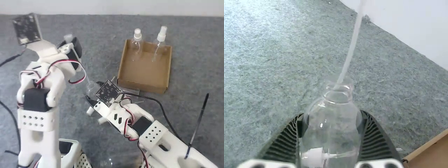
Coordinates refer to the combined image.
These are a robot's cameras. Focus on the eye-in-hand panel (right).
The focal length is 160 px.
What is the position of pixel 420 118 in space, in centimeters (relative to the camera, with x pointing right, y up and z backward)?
(13.8, -5.8, -26.9)

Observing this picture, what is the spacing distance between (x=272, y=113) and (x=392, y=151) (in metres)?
0.197

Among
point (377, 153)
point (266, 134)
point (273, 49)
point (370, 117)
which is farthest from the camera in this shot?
point (273, 49)

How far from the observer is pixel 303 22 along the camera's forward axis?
386mm

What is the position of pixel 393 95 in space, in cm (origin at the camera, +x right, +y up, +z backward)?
(10.0, -2.0, -29.1)

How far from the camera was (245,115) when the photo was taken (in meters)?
0.227

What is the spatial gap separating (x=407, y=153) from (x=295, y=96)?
189mm

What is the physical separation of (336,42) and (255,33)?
6.73 inches

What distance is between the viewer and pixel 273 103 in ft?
0.799

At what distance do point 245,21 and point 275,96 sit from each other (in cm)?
22.3

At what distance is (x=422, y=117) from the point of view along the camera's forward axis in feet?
0.886

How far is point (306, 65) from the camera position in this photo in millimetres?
298

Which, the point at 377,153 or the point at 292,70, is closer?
the point at 377,153

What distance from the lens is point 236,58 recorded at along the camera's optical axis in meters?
0.286

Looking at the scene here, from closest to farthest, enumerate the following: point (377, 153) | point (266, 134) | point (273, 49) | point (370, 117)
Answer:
point (377, 153) → point (370, 117) → point (266, 134) → point (273, 49)

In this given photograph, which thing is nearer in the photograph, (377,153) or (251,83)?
(377,153)

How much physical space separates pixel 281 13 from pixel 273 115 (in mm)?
282

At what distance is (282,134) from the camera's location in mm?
95

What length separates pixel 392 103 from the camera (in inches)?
10.98

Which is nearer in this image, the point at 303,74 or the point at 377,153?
the point at 377,153

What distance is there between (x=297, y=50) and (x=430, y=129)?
0.915 feet

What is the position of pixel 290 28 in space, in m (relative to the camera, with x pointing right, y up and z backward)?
(-0.110, 0.128, -0.362)

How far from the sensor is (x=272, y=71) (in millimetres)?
280
